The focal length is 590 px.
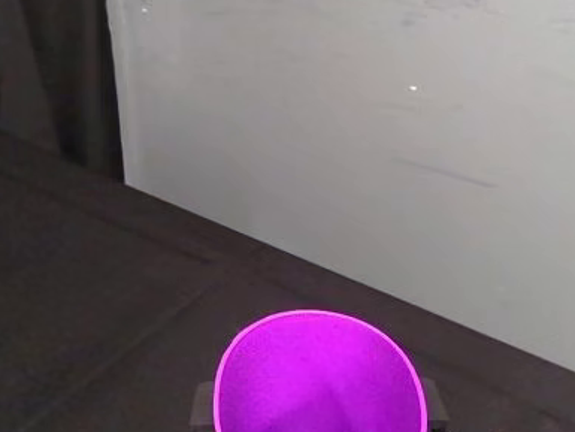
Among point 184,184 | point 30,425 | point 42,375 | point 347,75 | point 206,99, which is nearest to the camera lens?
point 30,425

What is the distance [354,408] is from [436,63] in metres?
0.498

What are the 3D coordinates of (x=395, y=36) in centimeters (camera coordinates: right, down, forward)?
(11.4, -19.0, 62.7)

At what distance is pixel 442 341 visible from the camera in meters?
0.366

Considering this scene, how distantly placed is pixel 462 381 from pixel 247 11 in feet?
1.745

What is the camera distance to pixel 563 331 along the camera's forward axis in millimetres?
660

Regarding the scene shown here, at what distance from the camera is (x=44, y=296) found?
388mm

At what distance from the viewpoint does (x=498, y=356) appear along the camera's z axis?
357 millimetres

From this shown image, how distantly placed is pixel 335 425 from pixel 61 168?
0.433 metres

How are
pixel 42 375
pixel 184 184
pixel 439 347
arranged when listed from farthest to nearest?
pixel 184 184
pixel 439 347
pixel 42 375

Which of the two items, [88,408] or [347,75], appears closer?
[88,408]

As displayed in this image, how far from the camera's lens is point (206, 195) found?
890 mm

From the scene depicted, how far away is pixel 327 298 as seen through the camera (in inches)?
15.70

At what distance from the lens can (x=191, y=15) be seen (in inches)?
30.08

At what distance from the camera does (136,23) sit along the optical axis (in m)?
0.822

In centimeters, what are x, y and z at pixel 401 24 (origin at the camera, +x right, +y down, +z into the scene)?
(11.8, -20.0, 61.8)

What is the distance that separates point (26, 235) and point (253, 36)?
15.65 inches

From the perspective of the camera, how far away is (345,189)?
29.34 inches

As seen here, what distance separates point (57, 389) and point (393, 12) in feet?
1.604

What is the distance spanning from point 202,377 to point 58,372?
82mm

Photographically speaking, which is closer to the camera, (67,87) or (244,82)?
(244,82)

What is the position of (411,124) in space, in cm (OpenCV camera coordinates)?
(13.8, -10.1, 65.8)

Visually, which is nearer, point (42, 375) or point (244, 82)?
point (42, 375)
